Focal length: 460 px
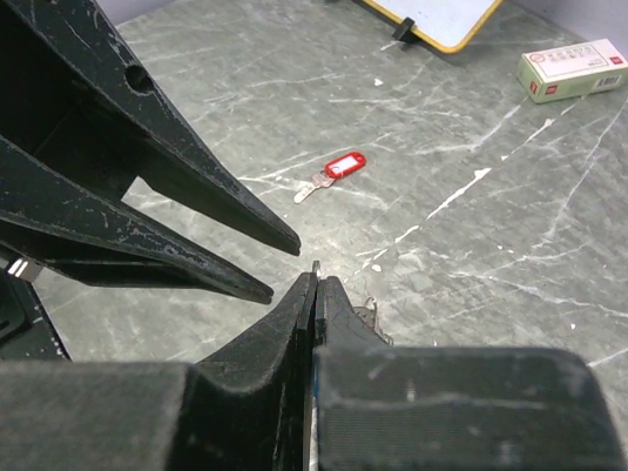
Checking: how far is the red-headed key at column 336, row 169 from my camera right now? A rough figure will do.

49cm

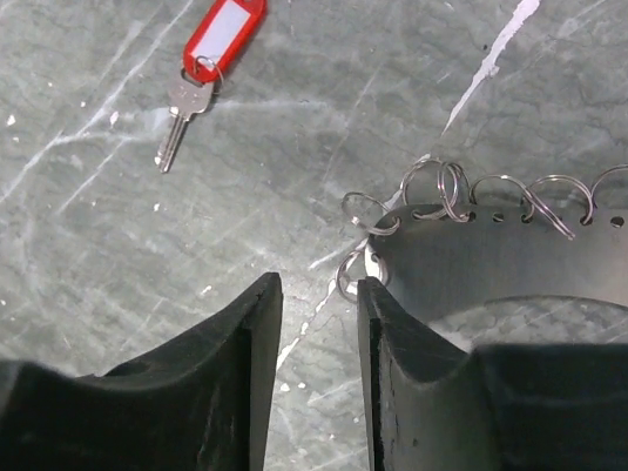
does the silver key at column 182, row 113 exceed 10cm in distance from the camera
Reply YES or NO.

YES

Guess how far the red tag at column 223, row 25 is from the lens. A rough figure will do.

20cm

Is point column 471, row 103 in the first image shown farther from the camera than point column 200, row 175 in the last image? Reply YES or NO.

YES

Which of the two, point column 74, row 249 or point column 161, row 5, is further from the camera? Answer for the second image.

point column 74, row 249

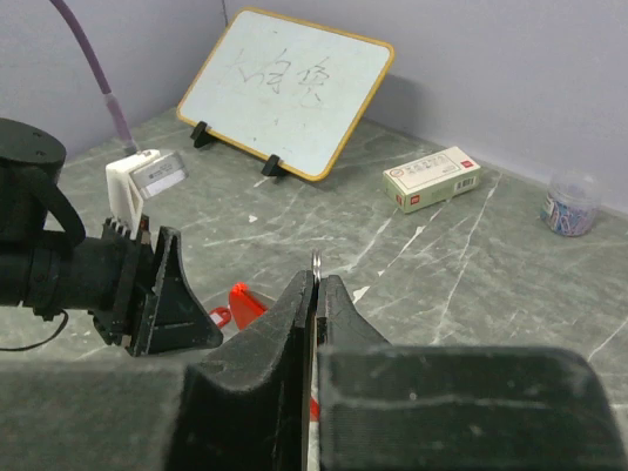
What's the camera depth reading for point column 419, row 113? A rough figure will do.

69cm

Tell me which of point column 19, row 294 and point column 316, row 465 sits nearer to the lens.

point column 316, row 465

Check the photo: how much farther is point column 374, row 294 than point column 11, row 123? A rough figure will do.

18cm

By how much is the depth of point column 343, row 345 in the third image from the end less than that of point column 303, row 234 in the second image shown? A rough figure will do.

12cm

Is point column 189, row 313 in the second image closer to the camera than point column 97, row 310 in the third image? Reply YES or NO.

YES

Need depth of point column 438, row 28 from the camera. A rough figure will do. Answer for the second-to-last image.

17cm

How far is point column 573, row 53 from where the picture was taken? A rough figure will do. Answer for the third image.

50cm

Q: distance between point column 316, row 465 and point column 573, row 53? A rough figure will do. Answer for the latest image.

58cm

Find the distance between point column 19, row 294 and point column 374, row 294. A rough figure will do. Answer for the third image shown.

31cm

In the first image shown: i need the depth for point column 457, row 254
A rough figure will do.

43cm

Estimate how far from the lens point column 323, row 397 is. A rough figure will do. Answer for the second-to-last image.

21cm

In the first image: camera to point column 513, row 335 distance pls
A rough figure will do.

39cm

